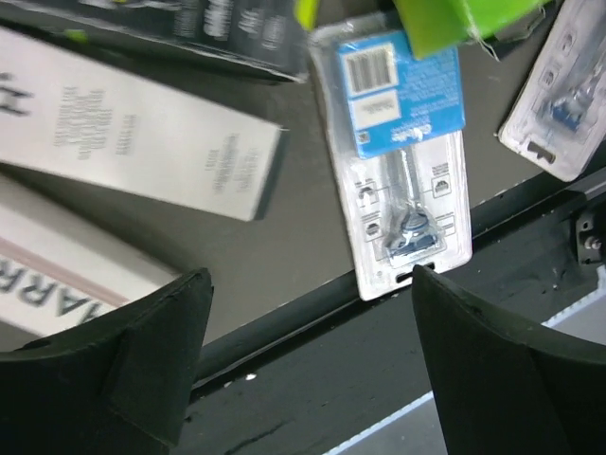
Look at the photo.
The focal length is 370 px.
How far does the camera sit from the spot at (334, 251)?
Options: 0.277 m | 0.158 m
0.277 m
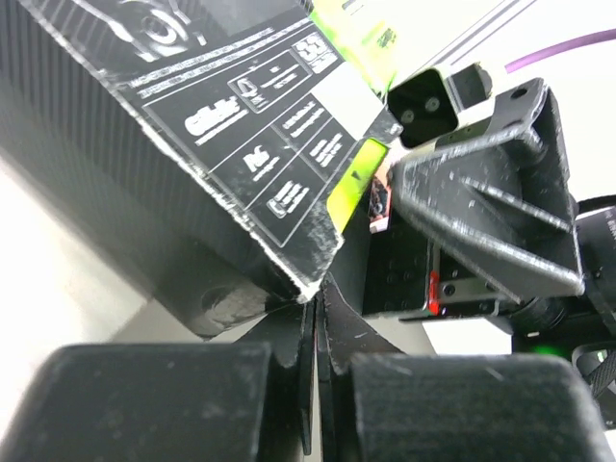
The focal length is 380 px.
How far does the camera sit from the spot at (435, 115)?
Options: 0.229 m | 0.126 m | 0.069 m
0.229 m
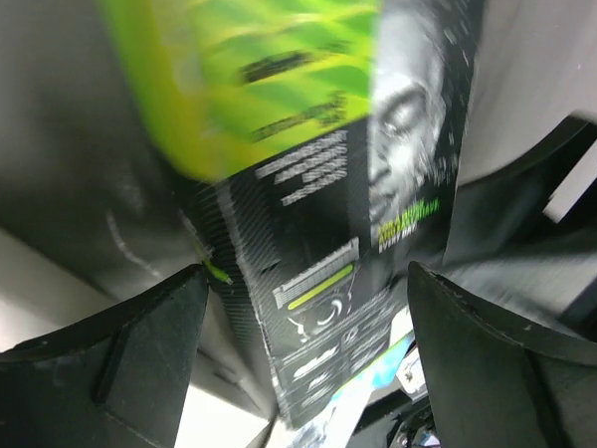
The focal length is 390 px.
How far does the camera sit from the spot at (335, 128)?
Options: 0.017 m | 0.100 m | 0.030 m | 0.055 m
0.100 m
